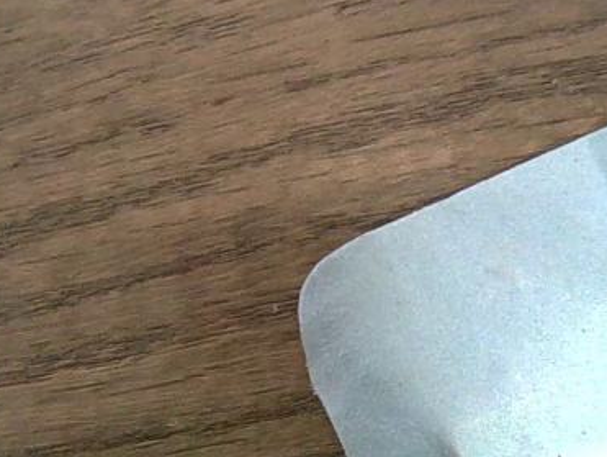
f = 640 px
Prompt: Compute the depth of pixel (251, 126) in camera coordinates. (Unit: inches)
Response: 3.7 inches

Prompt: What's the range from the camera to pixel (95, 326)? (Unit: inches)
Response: 3.7 inches

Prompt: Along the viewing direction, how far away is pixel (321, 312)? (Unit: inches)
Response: 3.7 inches

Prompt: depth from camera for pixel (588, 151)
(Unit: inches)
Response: 3.9 inches

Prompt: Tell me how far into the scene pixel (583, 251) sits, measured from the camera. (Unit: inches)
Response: 3.8 inches

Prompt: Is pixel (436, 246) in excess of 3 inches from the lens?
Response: yes

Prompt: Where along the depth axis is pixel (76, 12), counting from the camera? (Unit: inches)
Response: 3.7 inches

